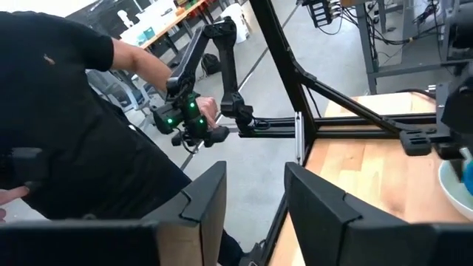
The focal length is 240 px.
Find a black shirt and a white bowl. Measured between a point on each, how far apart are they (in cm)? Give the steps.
Black shirt: pixel (56, 114), depth ≈ 59.6 cm
White bowl: pixel (455, 191), depth ≈ 42.9 cm
Offset in the image plane ≈ 85.8 cm
Depth offset = 59.6 - 42.9 = 16.7 cm
Total distance = √(offset in the image plane² + depth offset²) = √(85.8² + 16.7²) = 87.4 cm
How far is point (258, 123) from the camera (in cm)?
88.9
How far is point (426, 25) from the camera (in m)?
2.117
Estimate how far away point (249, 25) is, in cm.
502.8
